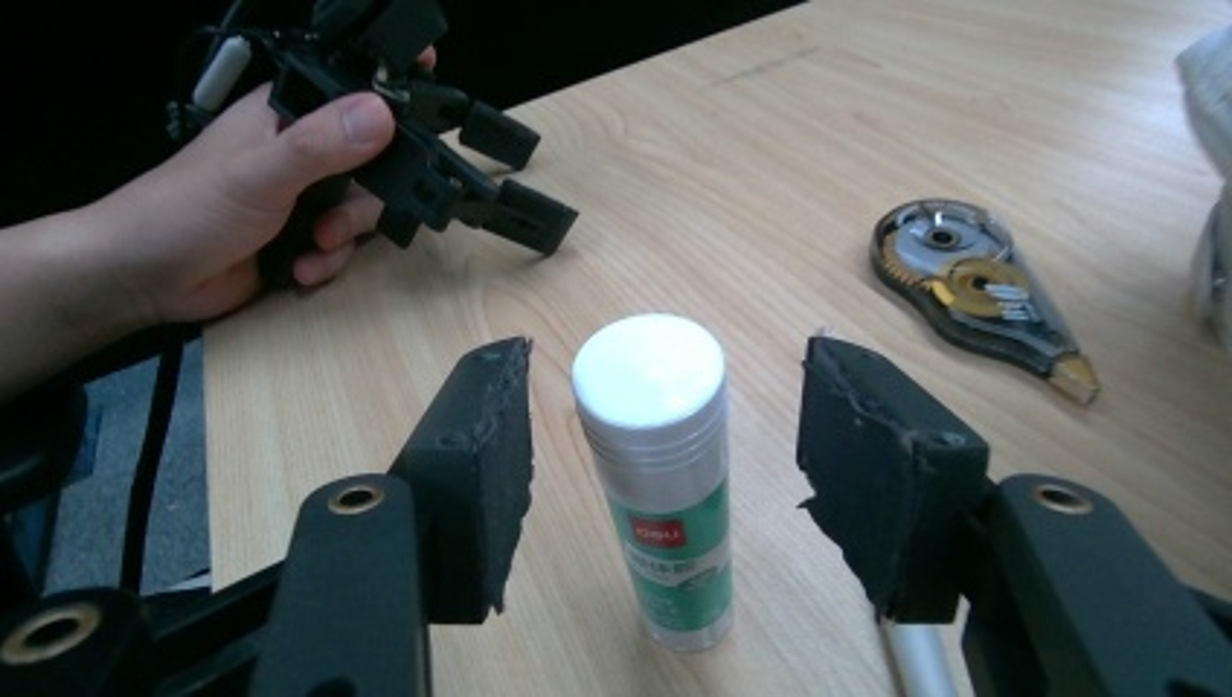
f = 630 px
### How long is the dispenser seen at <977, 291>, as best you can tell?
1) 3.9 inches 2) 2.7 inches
1

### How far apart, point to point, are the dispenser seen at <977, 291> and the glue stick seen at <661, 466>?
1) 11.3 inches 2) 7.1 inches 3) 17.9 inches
2

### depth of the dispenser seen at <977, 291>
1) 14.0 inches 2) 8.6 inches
2

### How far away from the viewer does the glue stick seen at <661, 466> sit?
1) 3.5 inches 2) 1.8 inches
1

